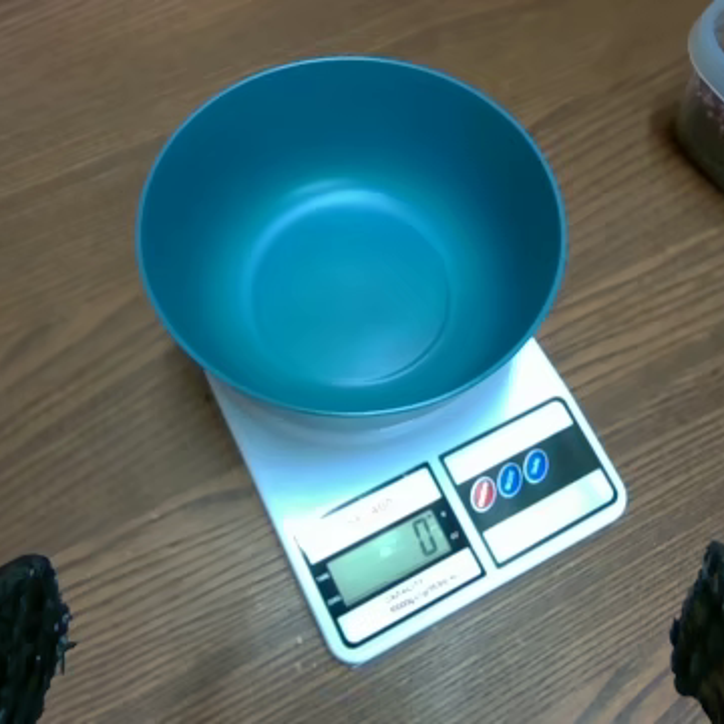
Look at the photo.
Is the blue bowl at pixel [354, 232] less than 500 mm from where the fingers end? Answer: yes
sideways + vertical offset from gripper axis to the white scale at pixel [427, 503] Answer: right by 20 mm / down by 112 mm
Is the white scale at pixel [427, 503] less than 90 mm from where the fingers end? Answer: no
